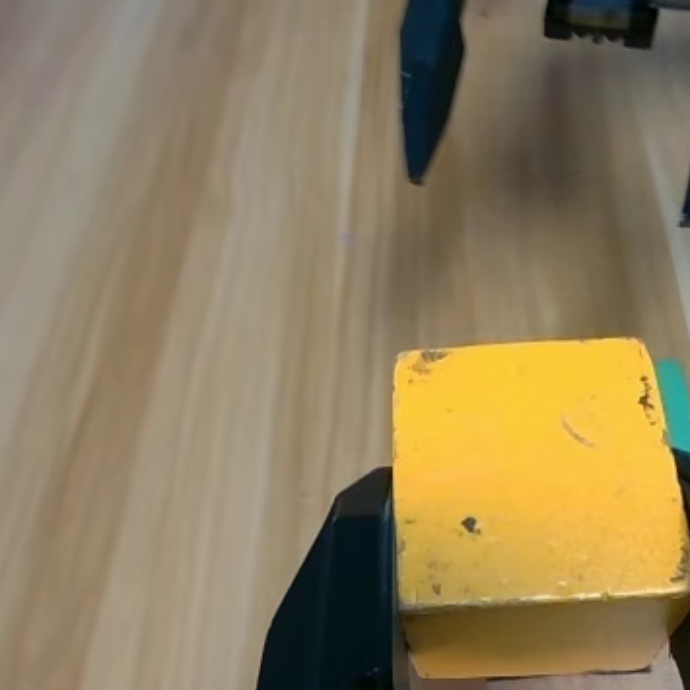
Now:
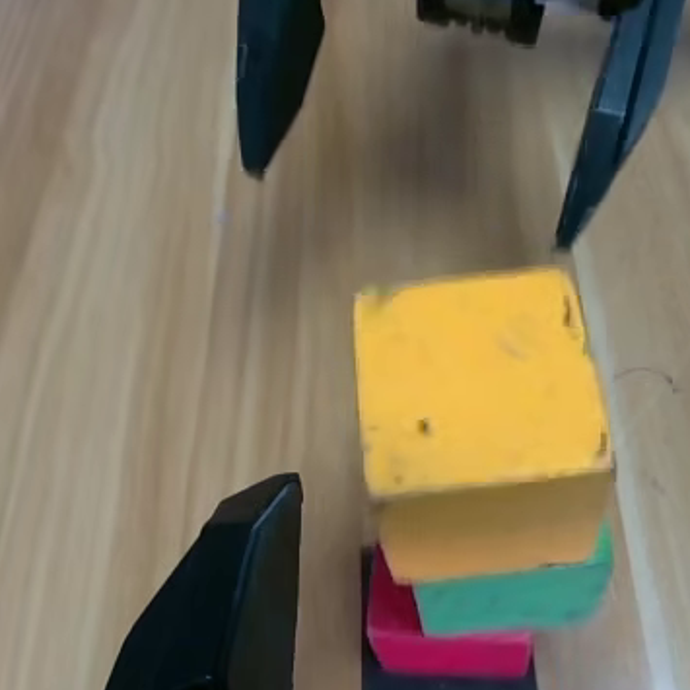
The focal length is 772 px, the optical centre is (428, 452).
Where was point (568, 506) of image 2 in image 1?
moved
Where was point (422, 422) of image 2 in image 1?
moved
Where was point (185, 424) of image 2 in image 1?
[322, 415]
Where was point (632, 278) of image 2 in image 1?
out of view
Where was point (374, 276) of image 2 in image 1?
[485, 280]
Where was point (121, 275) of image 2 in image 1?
[261, 288]
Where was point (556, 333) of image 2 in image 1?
moved
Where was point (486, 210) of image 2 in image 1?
[588, 216]
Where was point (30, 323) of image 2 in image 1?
[186, 333]
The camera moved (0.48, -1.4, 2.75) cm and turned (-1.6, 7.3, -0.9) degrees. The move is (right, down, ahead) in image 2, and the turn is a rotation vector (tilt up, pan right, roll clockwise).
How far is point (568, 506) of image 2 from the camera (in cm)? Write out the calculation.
Same point in image 1: it moved, so can't triangulate
Estimated depth ≈ 12.0 cm
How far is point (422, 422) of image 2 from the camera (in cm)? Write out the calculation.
Same point in image 1: it moved, so can't triangulate
Estimated depth ≈ 11.7 cm
